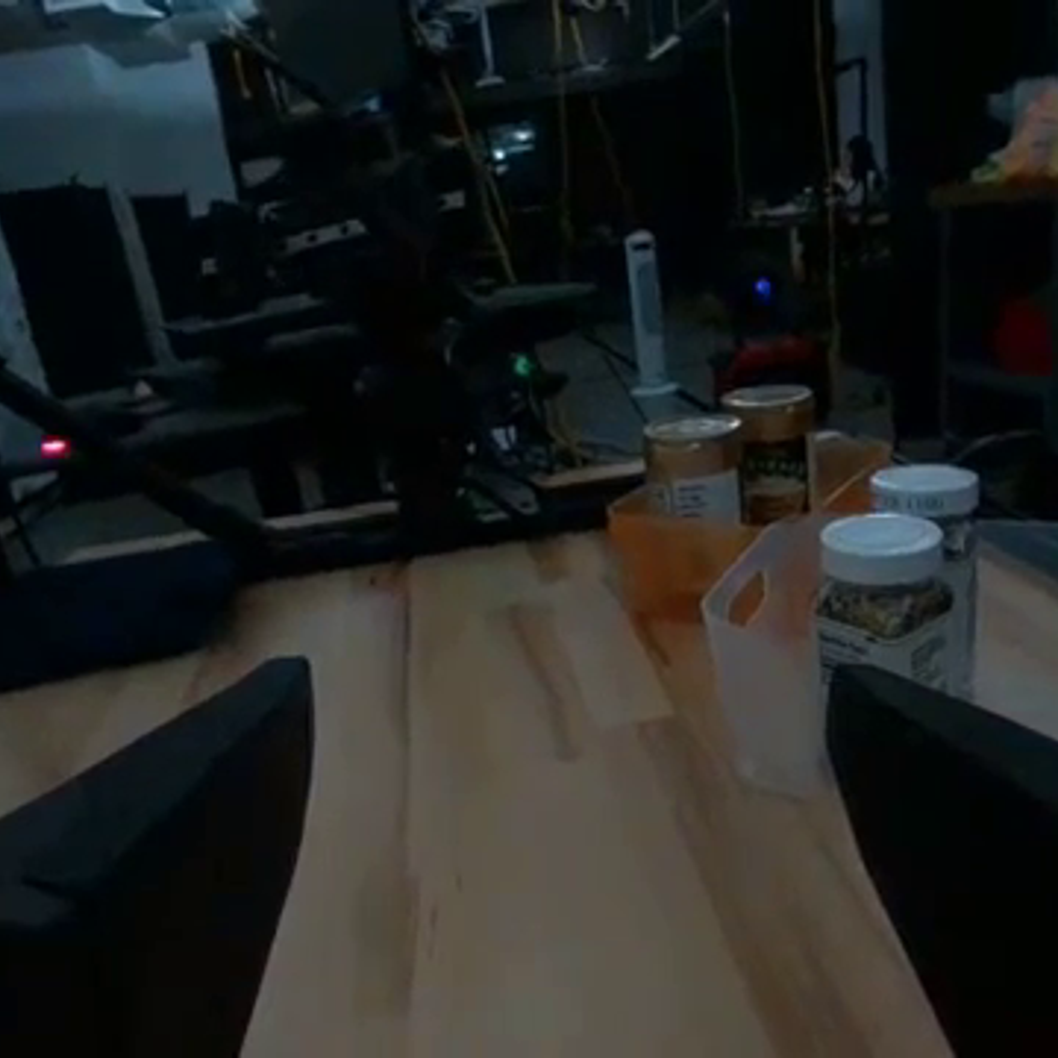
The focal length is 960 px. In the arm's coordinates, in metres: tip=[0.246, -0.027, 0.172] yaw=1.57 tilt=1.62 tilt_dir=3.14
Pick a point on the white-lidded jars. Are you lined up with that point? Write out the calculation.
White-lidded jars: pixel (886, 589)
Spot straight below the gripper: below the picture
Error right in the picture ≈ 0.120 m
Error up in the picture ≈ 0.234 m
Picture right, in the arm's axes = (cos(yaw), sin(yaw)) = (cos(1.57), sin(1.57)) = (0.001, 1.000)
Picture up, in the arm's axes = (-sin(yaw), cos(yaw)) = (-1.000, 0.001)
Move = error right × picture right + error up × picture up = 0.120 × (0.001, 1.000) + 0.234 × (-1.000, 0.001) = (-0.234, 0.120) m
New position = tip + move = (0.246, -0.027) + (-0.234, 0.120) = (0.012, 0.093) m
Length of the move = √((-0.234)² + 0.120²) = 0.263 m
Lined up (within 0.02 m)? 0.263 ≥ 0.02, so no
